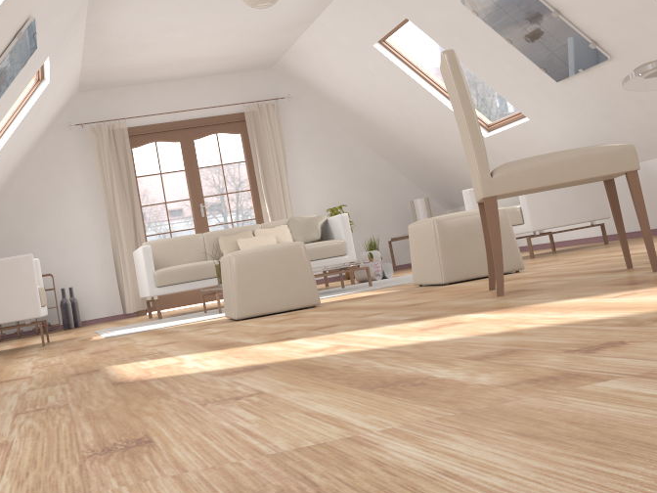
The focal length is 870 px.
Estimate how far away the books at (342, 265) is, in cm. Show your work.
Edge pixels: (323, 266), (367, 265)
Physical span ≈ 33.9 cm
Apparent span = √((367 − 323)² + (266 − 265)²) = 44 px
Distance from the camera = focal length × physical span ÷ apparent span = 870 × 33.9 ÷ 44 = 670.3 cm
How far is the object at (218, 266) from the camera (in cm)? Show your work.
Edge pixels: (217, 239), (217, 284)
Physical span ≈ 34.6 cm
Apparent span = 284 − 239 = 45 px
Distance from the camera = focal length × physical span ÷ apparent span = 870 × 34.6 ÷ 45 = 668.9 cm
